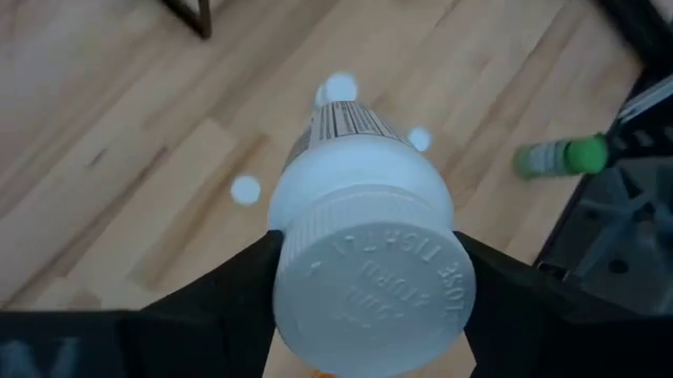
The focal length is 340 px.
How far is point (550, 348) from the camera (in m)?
0.06
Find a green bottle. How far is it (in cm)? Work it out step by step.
Position in the image: (566, 156)
Endpoints: (558, 141), (563, 175)
Size in the image = sqrt((563 - 558)^2 + (175 - 141)^2) = 34 px
True size ≈ 4.4 cm
Distance from the camera = focal length * true size / size in the image = 340 * 4.4 / 34 = 44.0 cm
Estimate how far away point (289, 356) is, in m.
0.38
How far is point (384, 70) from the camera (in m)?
0.42
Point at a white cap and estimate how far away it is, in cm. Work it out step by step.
Position in the image: (374, 289)
Endpoints: (276, 282), (473, 282)
Size in the image = 473 - 276 = 197 px
True size ≈ 4.8 cm
Distance from the camera = focal length * true size / size in the image = 340 * 4.8 / 197 = 8.3 cm
